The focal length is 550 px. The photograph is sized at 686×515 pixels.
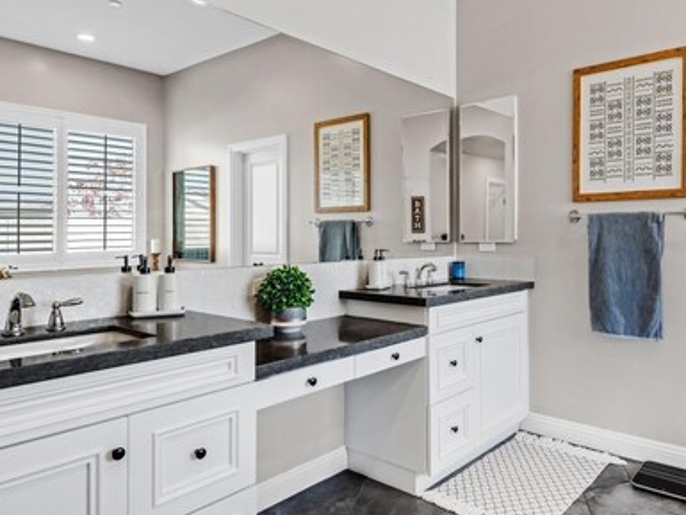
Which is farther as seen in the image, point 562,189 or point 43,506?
point 562,189

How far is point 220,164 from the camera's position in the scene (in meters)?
2.30

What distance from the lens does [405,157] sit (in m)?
3.14

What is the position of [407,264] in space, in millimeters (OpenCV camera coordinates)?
(377, 39, 3148)

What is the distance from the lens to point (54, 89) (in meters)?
1.87

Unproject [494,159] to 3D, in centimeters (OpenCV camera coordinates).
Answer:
(91, -59, 321)

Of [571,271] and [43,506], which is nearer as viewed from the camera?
[43,506]

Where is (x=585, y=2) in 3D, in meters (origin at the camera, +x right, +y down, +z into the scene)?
(1.31, -1.38, 2.82)

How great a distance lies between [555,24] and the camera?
2948 mm

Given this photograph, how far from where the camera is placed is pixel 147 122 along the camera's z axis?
6.74 ft

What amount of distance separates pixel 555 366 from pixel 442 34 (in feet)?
6.88

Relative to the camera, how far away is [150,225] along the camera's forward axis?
209 centimetres

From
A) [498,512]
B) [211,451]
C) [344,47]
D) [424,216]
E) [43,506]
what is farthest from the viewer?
[424,216]

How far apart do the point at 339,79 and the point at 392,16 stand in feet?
1.92

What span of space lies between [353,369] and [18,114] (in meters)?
1.38

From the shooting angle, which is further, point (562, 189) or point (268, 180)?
point (562, 189)

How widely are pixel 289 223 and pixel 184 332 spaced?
0.97m

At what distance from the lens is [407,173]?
3.15 meters

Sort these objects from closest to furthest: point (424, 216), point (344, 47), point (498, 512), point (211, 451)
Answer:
point (211, 451), point (498, 512), point (344, 47), point (424, 216)

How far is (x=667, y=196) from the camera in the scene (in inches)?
100

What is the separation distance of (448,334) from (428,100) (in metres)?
1.47

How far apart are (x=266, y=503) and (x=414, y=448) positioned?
674 millimetres

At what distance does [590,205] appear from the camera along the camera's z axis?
2841mm
